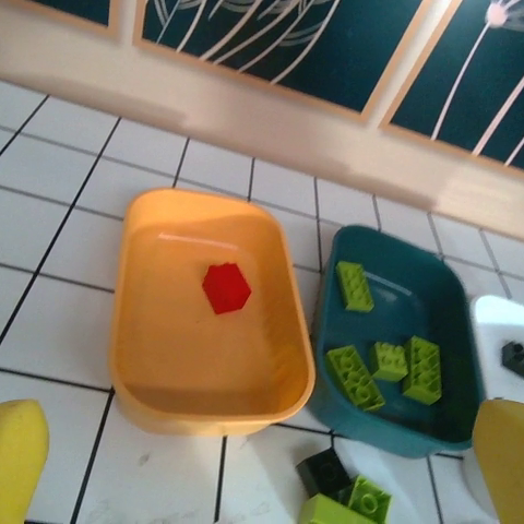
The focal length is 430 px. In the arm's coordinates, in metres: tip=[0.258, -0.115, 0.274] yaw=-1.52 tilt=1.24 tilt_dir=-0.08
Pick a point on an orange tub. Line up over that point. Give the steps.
Orange tub: pixel (157, 360)
Where the gripper would land: below the image
Error right in the image ≈ -0.001 m
Error up in the image ≈ 0.162 m
Image right, in the arm's axes = (cos(yaw), sin(yaw)) = (cos(-1.52), sin(-1.52)) = (0.051, -0.999)
Image up, in the arm's axes = (-sin(yaw), cos(yaw)) = (0.999, 0.051)
Move = error right × image right + error up × image up = -0.001 × (0.051, -0.999) + 0.162 × (0.999, 0.051) = (0.162, 0.009) m
Target = tip + move = (0.258, -0.115) + (0.162, 0.009) = (0.420, -0.106) m
Distance to move = √(0.162² + 0.009²) = 0.162 m
Lined up already (within 0.02 m)? 0.162 ≥ 0.02, so no
